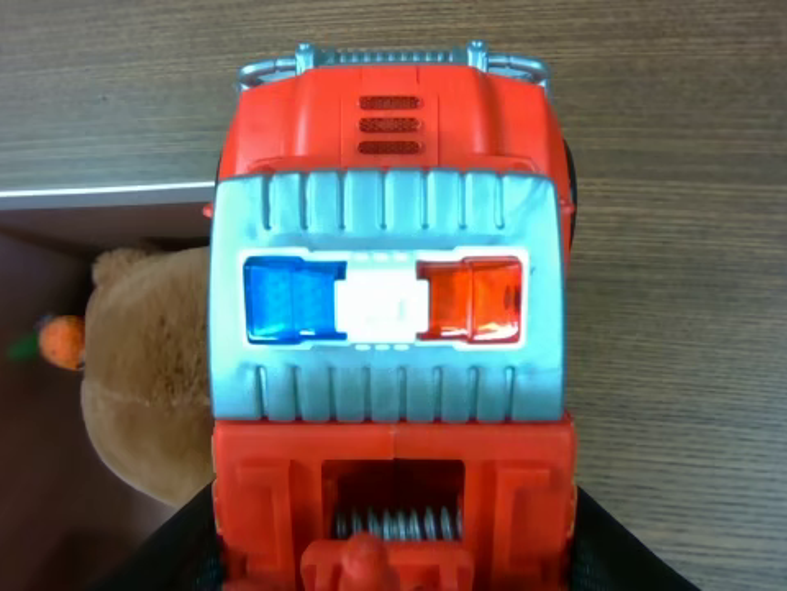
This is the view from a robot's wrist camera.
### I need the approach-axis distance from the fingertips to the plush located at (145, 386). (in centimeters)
That'd be 6.5 centimeters.

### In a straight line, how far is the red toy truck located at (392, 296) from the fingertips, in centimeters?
Looks like 4.5 centimeters.

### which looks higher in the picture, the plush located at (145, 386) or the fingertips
The plush located at (145, 386) is higher in the picture.

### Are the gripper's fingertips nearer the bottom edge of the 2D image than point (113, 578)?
No.

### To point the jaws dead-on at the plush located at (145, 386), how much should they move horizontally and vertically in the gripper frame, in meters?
Shift 0.078 meters to the left and 0.023 meters down.

